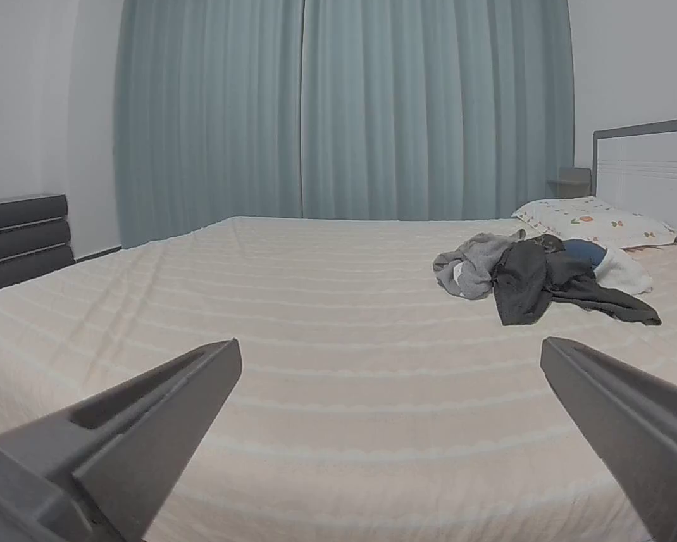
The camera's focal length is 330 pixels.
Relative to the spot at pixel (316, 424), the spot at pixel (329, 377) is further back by 0.09 m.
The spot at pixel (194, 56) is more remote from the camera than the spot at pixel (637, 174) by 0.94 m.
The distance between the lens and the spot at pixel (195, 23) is 1.83 m.
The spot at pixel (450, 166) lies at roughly 1.77 m from the camera.
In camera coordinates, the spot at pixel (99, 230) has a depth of 2.34 m.
